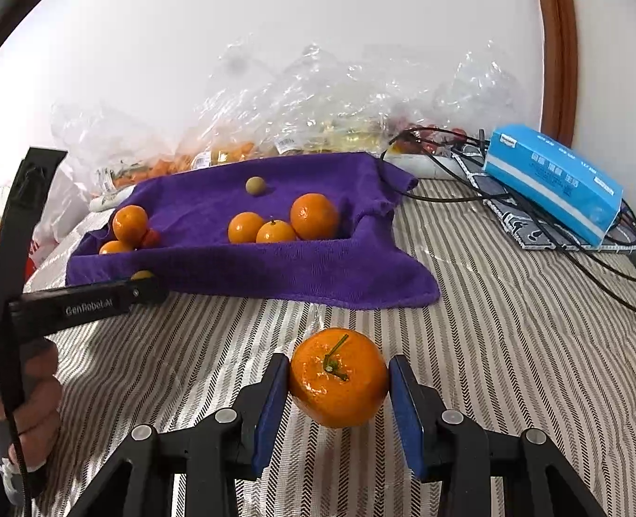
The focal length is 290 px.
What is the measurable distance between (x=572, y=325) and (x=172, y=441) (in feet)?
0.773

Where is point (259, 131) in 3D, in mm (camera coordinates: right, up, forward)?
(-100, 216, 449)

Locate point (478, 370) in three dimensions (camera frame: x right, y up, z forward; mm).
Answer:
(90, -61, 135)

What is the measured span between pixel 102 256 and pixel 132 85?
49.0 cm

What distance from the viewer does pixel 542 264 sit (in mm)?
195

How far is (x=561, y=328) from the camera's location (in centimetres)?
14.2

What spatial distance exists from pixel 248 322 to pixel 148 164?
0.497 metres

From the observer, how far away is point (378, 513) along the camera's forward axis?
3.36 inches

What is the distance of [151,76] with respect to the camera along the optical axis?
447mm

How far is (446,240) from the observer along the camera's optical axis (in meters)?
0.234

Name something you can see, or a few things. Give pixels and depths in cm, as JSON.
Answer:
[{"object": "green stem", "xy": [329, 367], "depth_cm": 9.9}, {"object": "striped bedcover", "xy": [521, 344], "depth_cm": 14.1}, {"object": "blue tissue pack", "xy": [554, 180], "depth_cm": 20.4}]

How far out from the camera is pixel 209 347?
17.4 centimetres

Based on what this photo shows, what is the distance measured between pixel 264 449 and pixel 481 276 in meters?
0.194

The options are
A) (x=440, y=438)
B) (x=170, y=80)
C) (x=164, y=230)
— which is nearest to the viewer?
(x=440, y=438)

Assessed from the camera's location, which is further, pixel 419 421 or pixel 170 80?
pixel 170 80

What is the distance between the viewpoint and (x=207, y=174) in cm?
38.2

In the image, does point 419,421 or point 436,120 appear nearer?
point 419,421

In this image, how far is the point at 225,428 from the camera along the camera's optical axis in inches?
2.51
